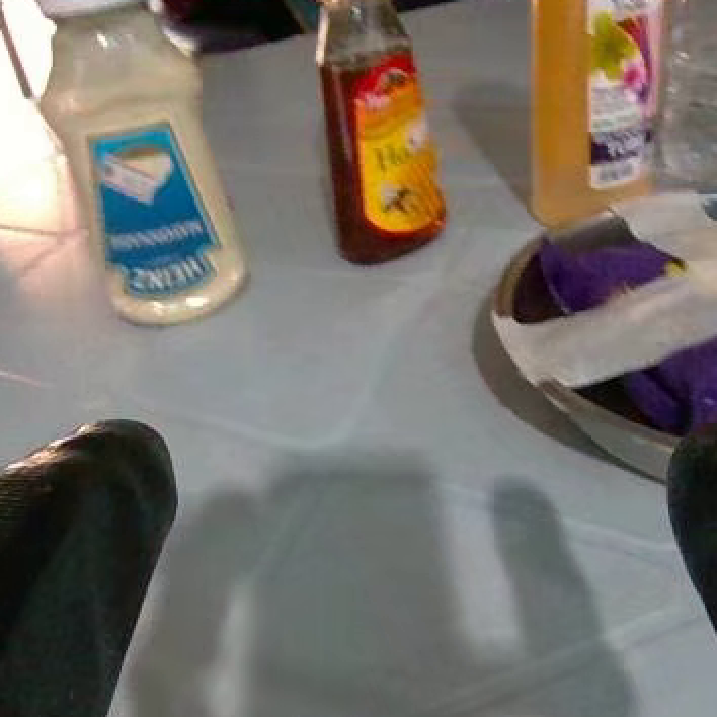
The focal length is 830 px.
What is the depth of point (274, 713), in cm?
19.3
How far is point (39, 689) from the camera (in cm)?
6.7
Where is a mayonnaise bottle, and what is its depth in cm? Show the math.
Position in the image: (118, 104)
Edge pixels: (62, 142), (196, 110)
Apparent size = sqrt((196 - 62)**2 + (142 - 110)**2) = 138 px
True size ~ 5.0 cm
Depth = focal length * true size / apparent size = 830 * 5.0 / 138 = 30.1 cm
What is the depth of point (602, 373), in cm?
23.5
